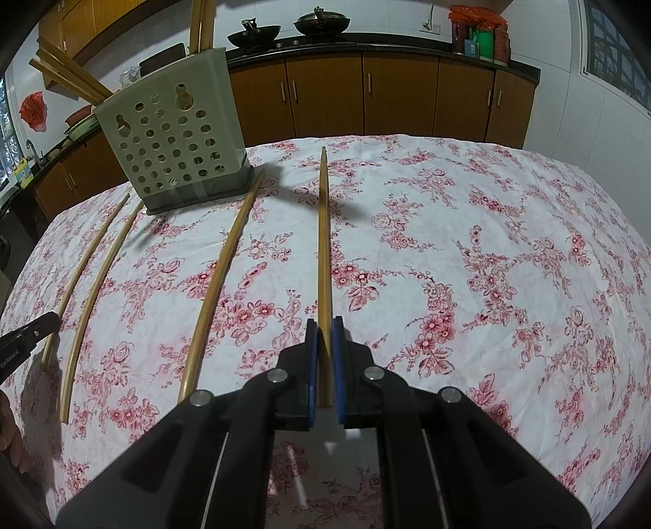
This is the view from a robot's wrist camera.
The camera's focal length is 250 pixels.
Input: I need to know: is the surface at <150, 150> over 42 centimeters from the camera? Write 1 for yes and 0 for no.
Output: 0
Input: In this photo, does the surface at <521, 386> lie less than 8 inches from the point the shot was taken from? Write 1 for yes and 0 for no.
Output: 1
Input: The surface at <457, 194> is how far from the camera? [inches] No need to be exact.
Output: Roughly 8 inches.
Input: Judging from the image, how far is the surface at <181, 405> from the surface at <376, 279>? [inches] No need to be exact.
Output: Roughly 5 inches.
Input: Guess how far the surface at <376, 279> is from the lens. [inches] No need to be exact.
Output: Roughly 6 inches.
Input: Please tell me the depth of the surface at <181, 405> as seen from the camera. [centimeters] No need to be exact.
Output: Roughly 6 centimeters.
